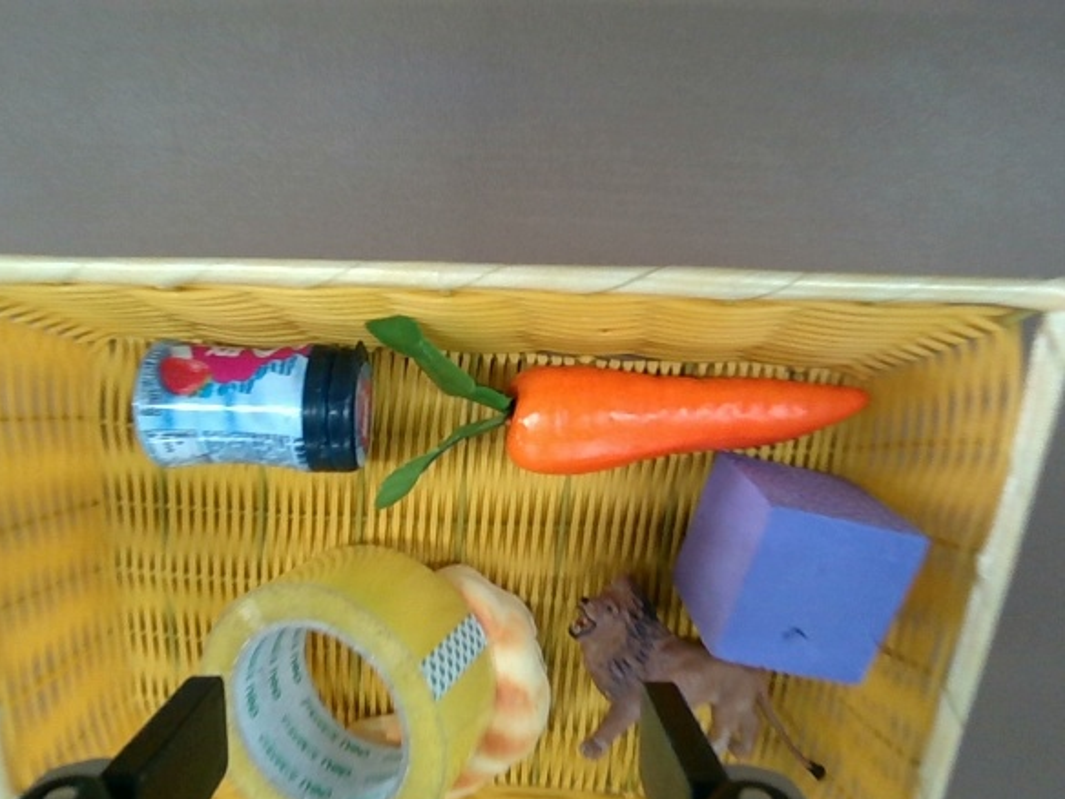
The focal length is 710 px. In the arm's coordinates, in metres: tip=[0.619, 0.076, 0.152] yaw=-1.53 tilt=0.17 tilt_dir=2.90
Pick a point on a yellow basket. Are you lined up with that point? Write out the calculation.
Yellow basket: pixel (447, 281)
Where the gripper would land: (473, 484)
Gap right in the image ≈ -0.003 m
Gap up in the image ≈ 0.089 m
Image right, in the arm's axes = (cos(yaw), sin(yaw)) = (cos(-1.53), sin(-1.53)) = (0.041, -0.999)
Image up, in the arm's axes = (-sin(yaw), cos(yaw)) = (0.999, 0.041)
Move = gap right · image right + gap up · image up = -0.003 · (0.041, -0.999) + 0.089 · (0.999, 0.041) = (0.089, 0.007) m
Target = tip + move = (0.619, 0.076) + (0.089, 0.007) = (0.708, 0.083) m
Distance to move = √(0.089² + 0.007²) = 0.089 m
Lined up (within 0.02 m)? 0.089 ≥ 0.02, so no
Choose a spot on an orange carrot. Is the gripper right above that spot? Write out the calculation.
Orange carrot: pixel (684, 418)
Where the gripper would land: (473, 484)
Gap right in the image ≈ 0.082 m
Gap up in the image ≈ 0.037 m
Image right, in the arm's axes = (cos(yaw), sin(yaw)) = (cos(-1.53), sin(-1.53)) = (0.041, -0.999)
Image up, in the arm's axes = (-sin(yaw), cos(yaw)) = (0.999, 0.041)
Move = gap right · image right + gap up · image up = 0.082 · (0.041, -0.999) + 0.037 · (0.999, 0.041) = (0.040, -0.080) m
Target = tip + move = (0.619, 0.076) + (0.040, -0.080) = (0.659, -0.004) m
Distance to move = √(0.040² + (-0.080)²) = 0.089 m
Lined up (within 0.02 m)? 0.089 ≥ 0.02, so no
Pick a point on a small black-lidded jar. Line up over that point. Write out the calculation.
Small black-lidded jar: pixel (256, 407)
Where the gripper would land: (473, 484)
Gap right in the image ≈ -0.073 m
Gap up in the image ≈ 0.046 m
Image right, in the arm's axes = (cos(yaw), sin(yaw)) = (cos(-1.53), sin(-1.53)) = (0.041, -0.999)
Image up, in the arm's axes = (-sin(yaw), cos(yaw)) = (0.999, 0.041)
Move = gap right · image right + gap up · image up = -0.073 · (0.041, -0.999) + 0.046 · (0.999, 0.041) = (0.043, 0.075) m
Target = tip + move = (0.619, 0.076) + (0.043, 0.075) = (0.662, 0.151) m
Distance to move = √(0.043² + 0.075²) = 0.086 m
Lined up already (within 0.02 m)? 0.086 ≥ 0.02, so no
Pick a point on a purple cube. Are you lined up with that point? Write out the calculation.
Purple cube: pixel (796, 568)
Where the gripper would land: (473, 484)
Gap right in the image ≈ 0.117 m
Gap up in the image ≈ -0.010 m
Image right, in the arm's axes = (cos(yaw), sin(yaw)) = (cos(-1.53), sin(-1.53)) = (0.041, -0.999)
Image up, in the arm's axes = (-sin(yaw), cos(yaw)) = (0.999, 0.041)
Move = gap right · image right + gap up · image up = 0.117 · (0.041, -0.999) + (-0.010) · (0.999, 0.041) = (-0.005, -0.117) m
Target = tip + move = (0.619, 0.076) + (-0.005, -0.117) = (0.614, -0.041) m
Distance to move = √((-0.005)² + (-0.117)²) = 0.117 m
Lined up (within 0.02 m)? 0.117 ≥ 0.02, so no
